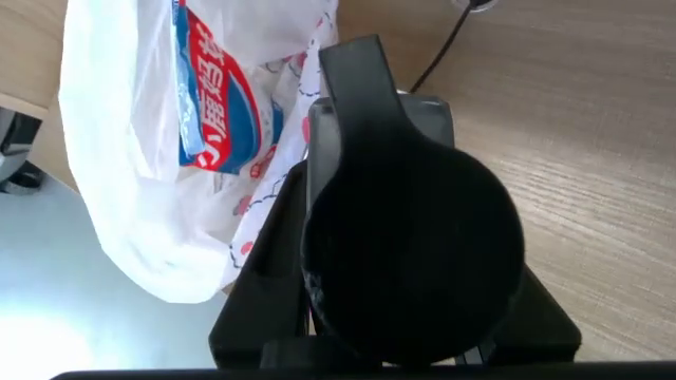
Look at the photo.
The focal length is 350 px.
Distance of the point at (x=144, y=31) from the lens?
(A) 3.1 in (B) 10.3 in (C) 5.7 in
B
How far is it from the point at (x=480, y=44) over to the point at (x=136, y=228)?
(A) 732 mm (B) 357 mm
B
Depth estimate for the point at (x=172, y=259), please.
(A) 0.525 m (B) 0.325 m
B
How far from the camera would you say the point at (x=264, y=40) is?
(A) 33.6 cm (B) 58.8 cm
A
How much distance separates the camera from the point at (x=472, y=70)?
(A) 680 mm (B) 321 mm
B
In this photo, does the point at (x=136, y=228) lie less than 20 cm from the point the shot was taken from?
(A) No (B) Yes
A
